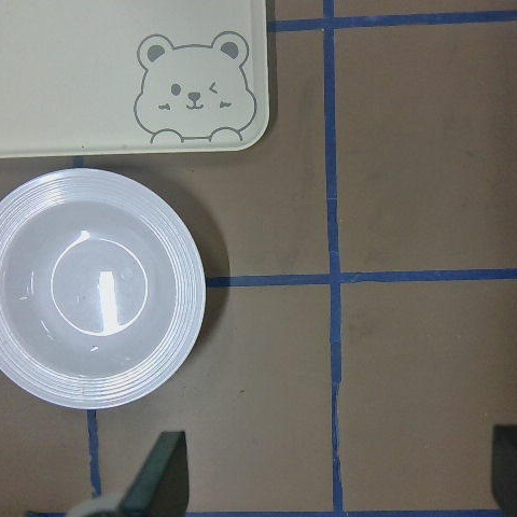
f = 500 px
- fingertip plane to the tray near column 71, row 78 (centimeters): 33
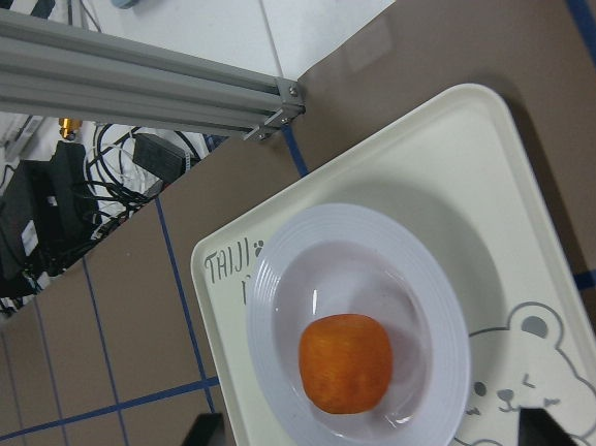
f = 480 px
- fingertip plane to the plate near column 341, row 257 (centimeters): 26
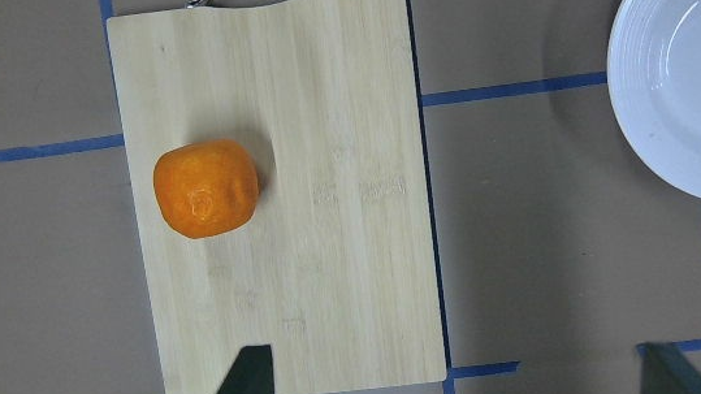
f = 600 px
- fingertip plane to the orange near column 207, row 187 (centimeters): 27
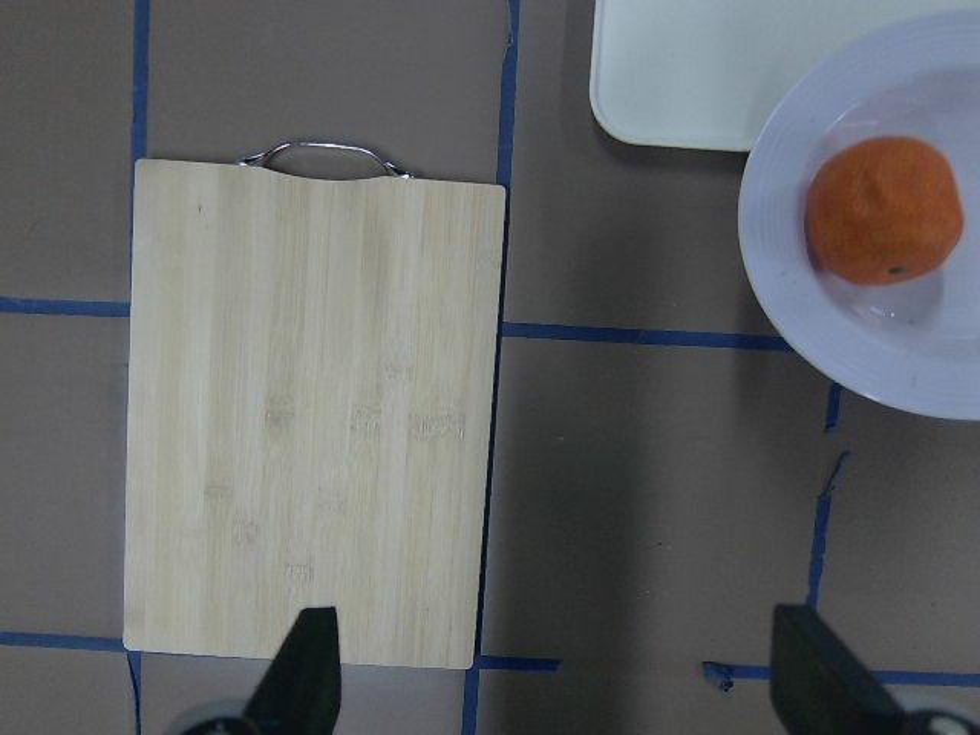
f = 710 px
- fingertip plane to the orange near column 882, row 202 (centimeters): 22
